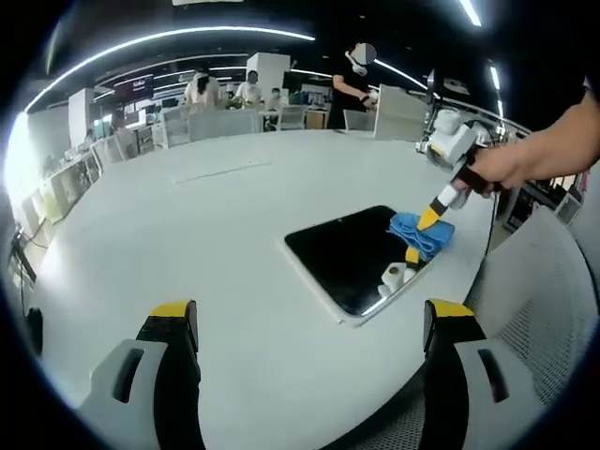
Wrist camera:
<question>Can you tell if the spot at pixel <276, 370> is more than 2 in away from the camera?</question>
<answer>Yes</answer>
<question>Camera distance of the spot at pixel <266, 91>?</question>
<answer>132.9 in</answer>
<question>Which would the camera see as farther away: the spot at pixel <229, 385> or the spot at pixel <431, 271>?</question>
<answer>The spot at pixel <431, 271></answer>
<question>The spot at pixel <296, 251> is less than 7.9 in from camera, true?</question>
<answer>No</answer>
<question>Find the depth of the spot at pixel <360, 369>.</question>
<answer>5.8 in</answer>
<question>For this image, determine the depth of the spot at pixel <380, 386>.</question>
<answer>5.1 in</answer>
<question>Measure the spot at pixel <276, 370> to the spot at pixel <266, 91>, straight line.</question>
<answer>172.4 in</answer>
<question>What's the spatial distance between the spot at pixel <296, 251> and the spot at pixel <431, 271>?</question>
<answer>8.3 in</answer>
